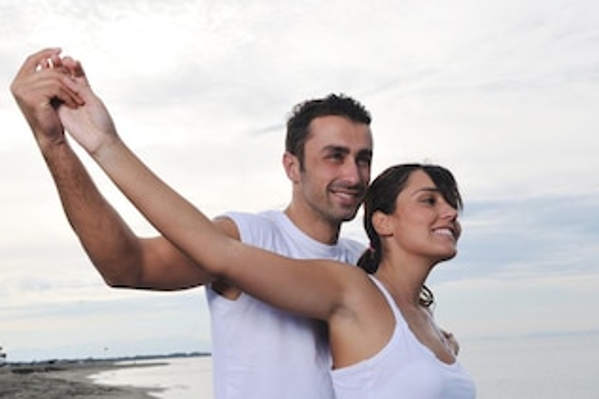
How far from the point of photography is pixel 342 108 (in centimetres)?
302

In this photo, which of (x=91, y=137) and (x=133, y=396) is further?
(x=133, y=396)

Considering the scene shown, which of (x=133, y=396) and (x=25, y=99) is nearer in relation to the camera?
(x=25, y=99)

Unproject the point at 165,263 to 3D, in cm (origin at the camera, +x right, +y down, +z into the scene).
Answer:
(-41, 20, 274)

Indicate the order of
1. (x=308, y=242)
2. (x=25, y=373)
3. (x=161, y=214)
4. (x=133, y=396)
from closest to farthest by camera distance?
(x=161, y=214) → (x=308, y=242) → (x=133, y=396) → (x=25, y=373)

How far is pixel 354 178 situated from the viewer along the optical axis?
295cm

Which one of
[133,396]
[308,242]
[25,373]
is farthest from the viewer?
[25,373]

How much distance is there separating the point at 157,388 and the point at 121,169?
150 ft

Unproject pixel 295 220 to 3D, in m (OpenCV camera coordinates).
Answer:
(-0.01, 0.07, 3.07)

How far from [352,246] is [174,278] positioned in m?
0.72

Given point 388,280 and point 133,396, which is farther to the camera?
point 133,396

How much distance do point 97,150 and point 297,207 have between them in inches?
29.7

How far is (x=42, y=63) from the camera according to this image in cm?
271

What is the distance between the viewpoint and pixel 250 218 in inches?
117

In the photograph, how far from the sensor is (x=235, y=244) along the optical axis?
2.51m

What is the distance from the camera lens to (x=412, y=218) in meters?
2.81

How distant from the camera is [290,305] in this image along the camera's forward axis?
2511mm

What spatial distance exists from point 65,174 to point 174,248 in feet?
1.24

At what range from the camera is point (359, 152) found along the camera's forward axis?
117 inches

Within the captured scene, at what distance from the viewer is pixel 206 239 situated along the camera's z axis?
2511 mm

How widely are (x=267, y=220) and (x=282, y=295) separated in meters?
0.56

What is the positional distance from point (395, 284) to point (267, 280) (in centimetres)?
54

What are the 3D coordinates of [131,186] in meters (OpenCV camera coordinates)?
(-0.47, -0.03, 2.55)
